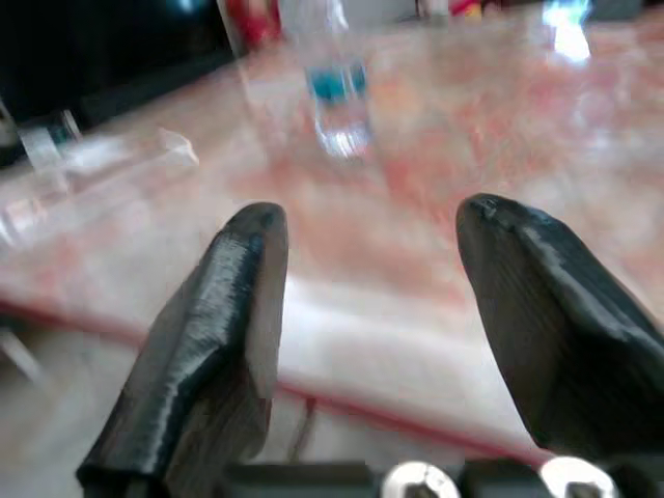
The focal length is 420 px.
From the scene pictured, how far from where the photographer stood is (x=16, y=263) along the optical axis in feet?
1.270

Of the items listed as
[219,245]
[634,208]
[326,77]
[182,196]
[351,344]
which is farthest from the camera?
[182,196]

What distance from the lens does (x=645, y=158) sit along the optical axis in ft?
1.016

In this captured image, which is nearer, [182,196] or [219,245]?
[219,245]

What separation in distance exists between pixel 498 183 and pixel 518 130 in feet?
0.323

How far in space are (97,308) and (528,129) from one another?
0.384 metres

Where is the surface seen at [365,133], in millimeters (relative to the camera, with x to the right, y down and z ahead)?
(27, -91, 334)

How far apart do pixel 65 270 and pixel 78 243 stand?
0.145 feet

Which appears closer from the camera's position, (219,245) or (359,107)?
(219,245)

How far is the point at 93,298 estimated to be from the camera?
0.315 m

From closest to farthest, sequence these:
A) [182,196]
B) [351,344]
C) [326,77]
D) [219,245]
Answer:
[219,245] → [351,344] → [326,77] → [182,196]

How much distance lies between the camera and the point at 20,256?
1.296 feet

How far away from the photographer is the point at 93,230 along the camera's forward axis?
0.407 metres

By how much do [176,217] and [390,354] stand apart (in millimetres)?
265

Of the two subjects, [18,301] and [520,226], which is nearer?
[520,226]

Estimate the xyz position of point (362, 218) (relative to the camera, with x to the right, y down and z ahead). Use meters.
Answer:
(0.023, -0.022, 0.315)

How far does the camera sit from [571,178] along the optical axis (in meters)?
0.302

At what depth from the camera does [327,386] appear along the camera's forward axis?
0.651 feet

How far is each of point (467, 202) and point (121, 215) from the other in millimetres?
404

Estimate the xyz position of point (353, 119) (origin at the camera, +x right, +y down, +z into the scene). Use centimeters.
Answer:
(1.6, -9.9, 32.6)

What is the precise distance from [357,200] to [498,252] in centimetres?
26.5

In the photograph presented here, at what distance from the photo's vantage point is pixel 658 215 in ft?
0.840

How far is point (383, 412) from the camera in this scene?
0.183 m
